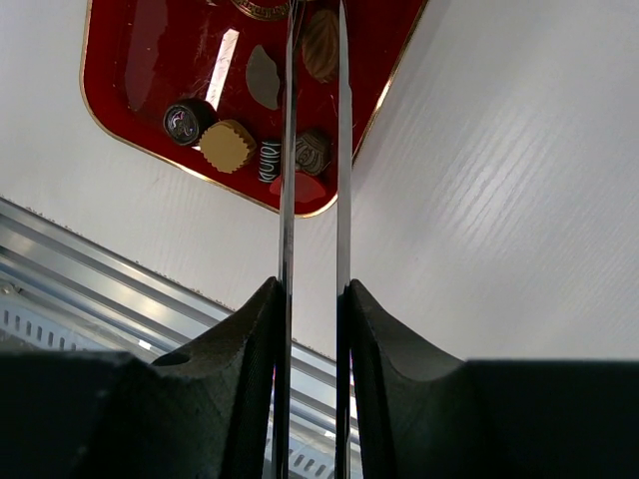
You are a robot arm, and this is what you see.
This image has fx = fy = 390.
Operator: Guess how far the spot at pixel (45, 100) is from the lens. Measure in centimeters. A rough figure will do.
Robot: 26 cm
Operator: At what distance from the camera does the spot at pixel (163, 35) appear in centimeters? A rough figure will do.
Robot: 22 cm
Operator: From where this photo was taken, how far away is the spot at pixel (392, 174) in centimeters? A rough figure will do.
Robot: 23 cm
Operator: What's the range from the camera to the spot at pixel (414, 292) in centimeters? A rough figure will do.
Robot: 26 cm
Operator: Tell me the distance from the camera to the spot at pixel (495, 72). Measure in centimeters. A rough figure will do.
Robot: 20 cm
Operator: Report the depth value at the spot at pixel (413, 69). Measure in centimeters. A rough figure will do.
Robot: 21 cm
